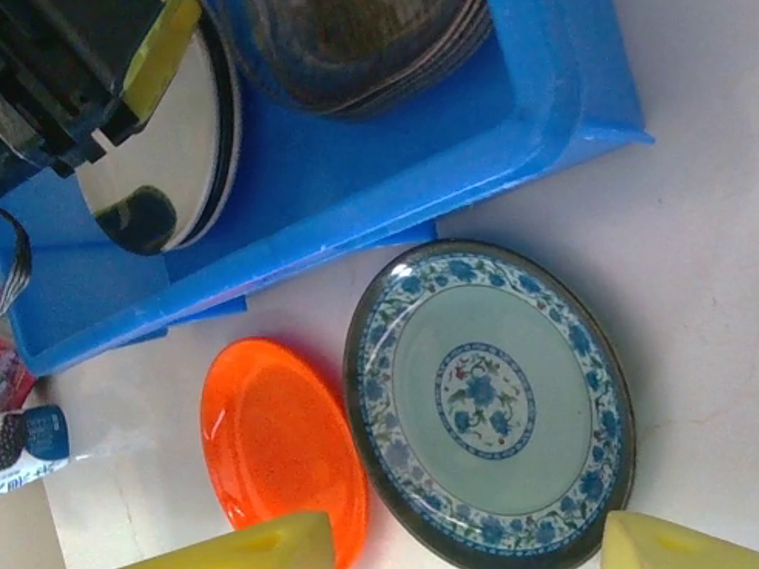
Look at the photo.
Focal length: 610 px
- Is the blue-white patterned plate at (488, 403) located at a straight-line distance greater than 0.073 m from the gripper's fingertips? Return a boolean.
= true
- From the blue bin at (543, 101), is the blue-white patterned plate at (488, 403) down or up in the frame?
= down
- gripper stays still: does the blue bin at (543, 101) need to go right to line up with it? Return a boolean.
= false
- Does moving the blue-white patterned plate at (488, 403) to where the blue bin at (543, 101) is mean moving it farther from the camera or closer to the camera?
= closer
